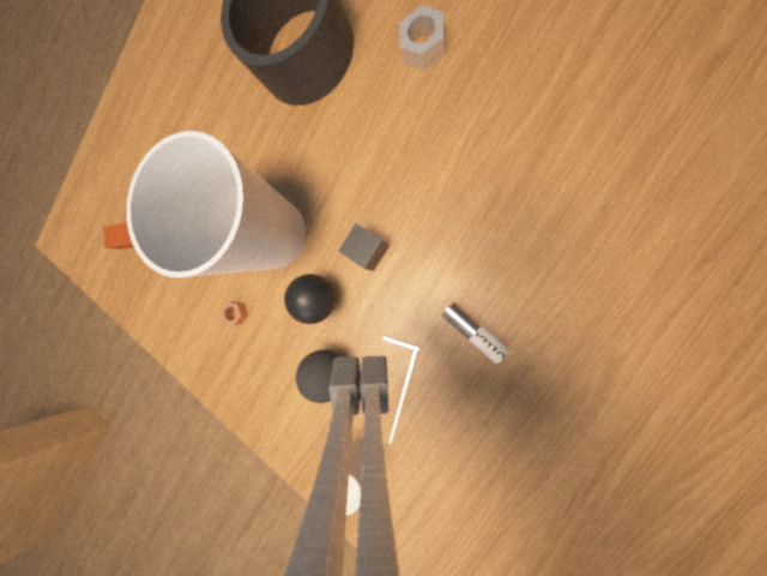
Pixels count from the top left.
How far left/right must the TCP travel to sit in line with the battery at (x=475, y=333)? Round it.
right 0.07 m
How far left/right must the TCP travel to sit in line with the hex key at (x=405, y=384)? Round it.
right 0.03 m
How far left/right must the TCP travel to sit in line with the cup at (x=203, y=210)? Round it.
left 0.13 m
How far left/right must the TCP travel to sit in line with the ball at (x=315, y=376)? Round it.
left 0.04 m
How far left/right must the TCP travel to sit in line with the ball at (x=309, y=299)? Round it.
left 0.04 m
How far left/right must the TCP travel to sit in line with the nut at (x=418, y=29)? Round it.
right 0.04 m
